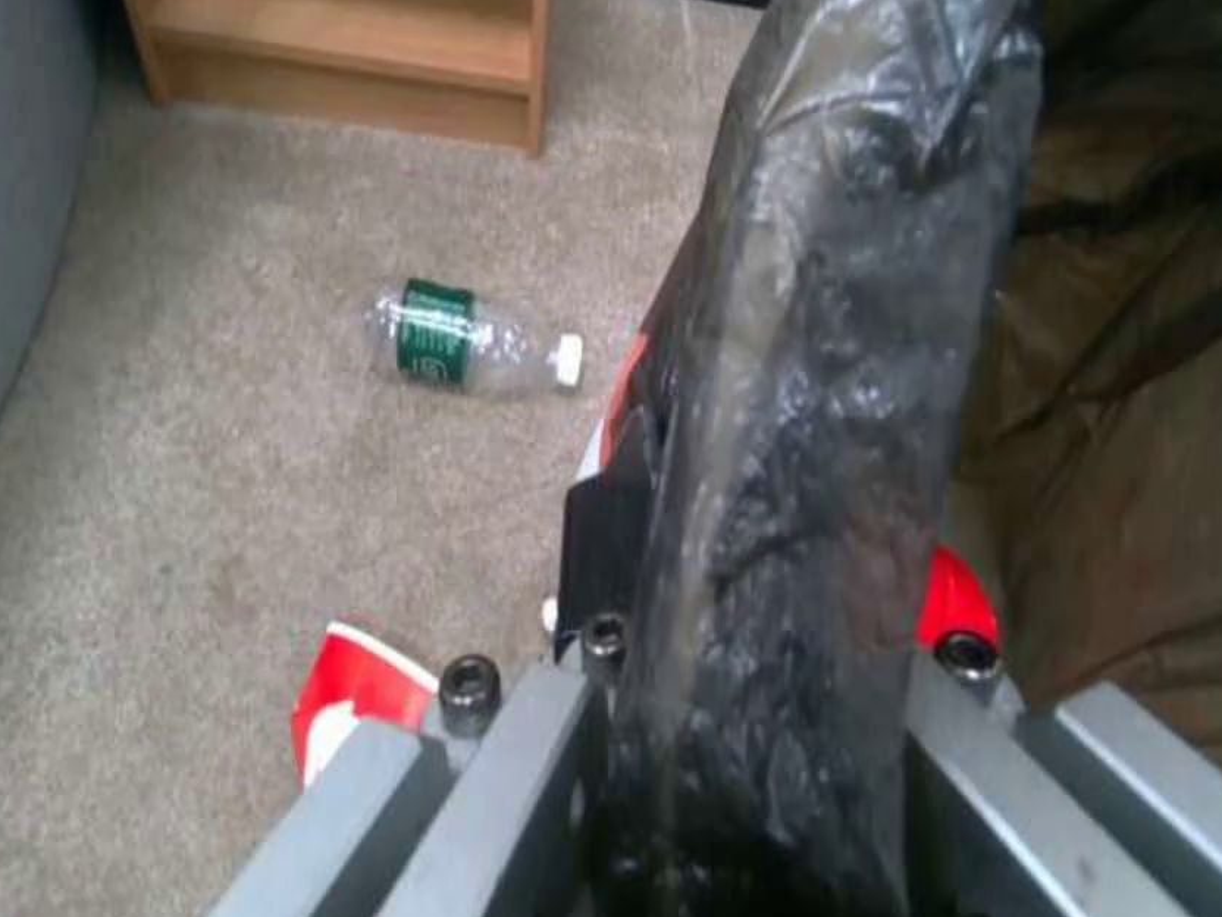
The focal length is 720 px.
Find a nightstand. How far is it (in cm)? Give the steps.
Pixel: (345, 34)
Endpoints: (132, 29), (550, 29)
Apparent size = 550 - 132 = 418 px
Physical size: about 38.5 cm
Distance from the camera = focal length * physical size / apparent size = 720 * 38.5 / 418 = 66.3 cm
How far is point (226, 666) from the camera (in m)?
0.472
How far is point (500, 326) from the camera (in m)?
0.574
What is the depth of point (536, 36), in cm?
67.2
